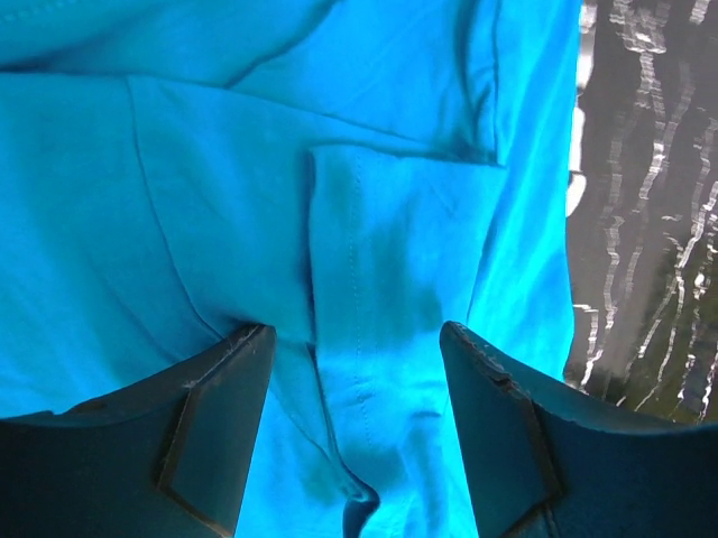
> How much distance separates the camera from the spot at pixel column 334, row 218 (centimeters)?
13.5 cm.
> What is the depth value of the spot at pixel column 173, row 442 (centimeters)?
7.4 cm.
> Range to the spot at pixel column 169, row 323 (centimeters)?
13.2 cm.
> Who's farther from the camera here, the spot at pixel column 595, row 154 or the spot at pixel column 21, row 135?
The spot at pixel column 595, row 154.
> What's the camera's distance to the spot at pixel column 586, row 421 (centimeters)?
6.7 cm.
